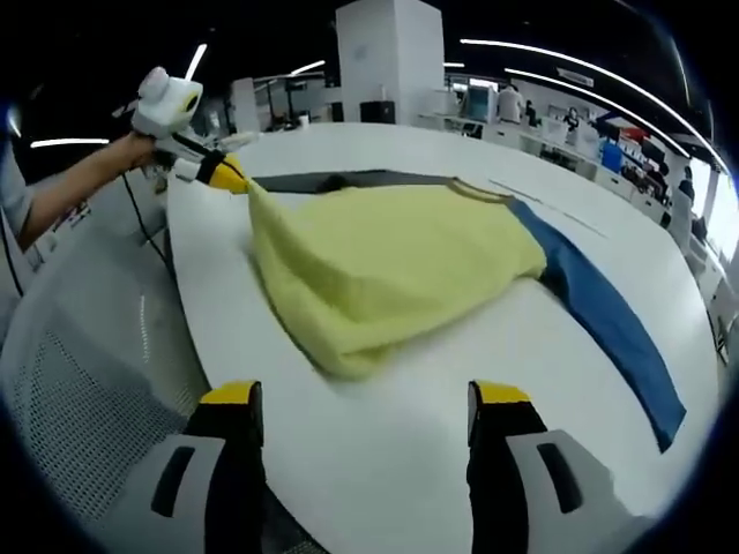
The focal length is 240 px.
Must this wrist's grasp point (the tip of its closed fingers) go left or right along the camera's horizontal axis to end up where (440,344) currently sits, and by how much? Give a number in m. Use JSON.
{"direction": "right", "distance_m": 0.045}

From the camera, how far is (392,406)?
0.457 ft

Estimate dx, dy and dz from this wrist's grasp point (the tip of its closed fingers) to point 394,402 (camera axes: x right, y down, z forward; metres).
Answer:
(0.007, 0.024, 0.014)

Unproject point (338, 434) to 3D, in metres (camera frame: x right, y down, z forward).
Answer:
(-0.016, 0.096, 0.128)

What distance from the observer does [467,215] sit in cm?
32.3

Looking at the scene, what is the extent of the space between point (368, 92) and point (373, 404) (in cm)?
332.3

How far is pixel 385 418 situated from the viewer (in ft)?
0.441

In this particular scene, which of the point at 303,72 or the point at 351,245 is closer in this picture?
the point at 351,245

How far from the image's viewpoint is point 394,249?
0.265 m

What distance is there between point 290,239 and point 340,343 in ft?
0.382

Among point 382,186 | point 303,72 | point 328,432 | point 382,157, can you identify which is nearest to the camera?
point 328,432

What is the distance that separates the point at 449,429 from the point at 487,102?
2500mm

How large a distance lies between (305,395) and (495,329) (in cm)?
15.6

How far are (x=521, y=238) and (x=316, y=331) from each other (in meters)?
0.277

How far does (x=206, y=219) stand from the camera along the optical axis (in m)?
0.385

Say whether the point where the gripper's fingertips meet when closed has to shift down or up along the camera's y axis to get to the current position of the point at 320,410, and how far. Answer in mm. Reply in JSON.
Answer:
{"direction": "down", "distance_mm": 30}

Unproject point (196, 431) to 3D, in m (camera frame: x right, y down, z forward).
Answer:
(-0.059, 0.053, 0.058)

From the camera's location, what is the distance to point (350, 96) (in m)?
2.634

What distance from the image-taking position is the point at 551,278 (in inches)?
8.45

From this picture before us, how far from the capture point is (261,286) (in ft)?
0.764

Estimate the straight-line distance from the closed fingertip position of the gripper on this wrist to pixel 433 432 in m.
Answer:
0.050

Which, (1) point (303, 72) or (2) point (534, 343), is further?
(1) point (303, 72)

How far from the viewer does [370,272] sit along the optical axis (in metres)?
0.237

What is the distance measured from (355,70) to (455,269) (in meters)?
3.413

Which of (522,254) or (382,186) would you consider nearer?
(522,254)

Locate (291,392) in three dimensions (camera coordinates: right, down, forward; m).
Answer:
(-0.051, 0.079, 0.150)

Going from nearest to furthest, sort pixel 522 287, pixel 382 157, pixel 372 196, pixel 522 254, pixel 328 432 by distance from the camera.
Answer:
pixel 328 432, pixel 522 287, pixel 522 254, pixel 372 196, pixel 382 157
